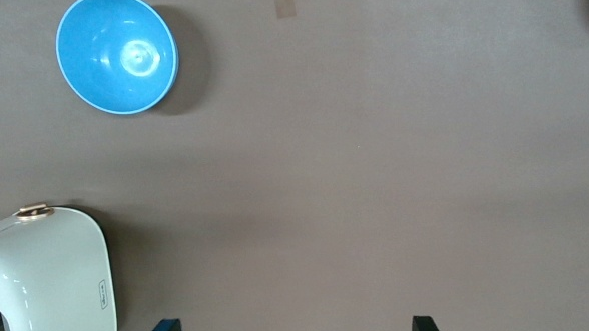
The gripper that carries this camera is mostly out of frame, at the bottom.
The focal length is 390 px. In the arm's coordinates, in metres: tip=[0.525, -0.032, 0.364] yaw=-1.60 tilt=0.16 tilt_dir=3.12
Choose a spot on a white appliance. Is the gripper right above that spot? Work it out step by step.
White appliance: at (56, 286)
Spot straight below the gripper: (315, 156)
Offset right in the image ≈ -0.297 m
Offset up in the image ≈ -0.124 m
Image right, in the arm's axes = (cos(yaw), sin(yaw)) = (cos(-1.60), sin(-1.60)) = (-0.029, -1.000)
Image up, in the arm's axes = (-sin(yaw), cos(yaw)) = (1.000, -0.029)
Move = offset right × image right + offset up × image up = -0.297 × (-0.029, -1.000) + (-0.124) × (1.000, -0.029) = (-0.115, 0.301) m
Goal = tip + move = (0.525, -0.032) + (-0.115, 0.301) = (0.410, 0.269) m
Distance to move = √((-0.115)² + 0.301²) = 0.322 m
Lined up (within 0.02 m)? 0.322 ≥ 0.02, so no
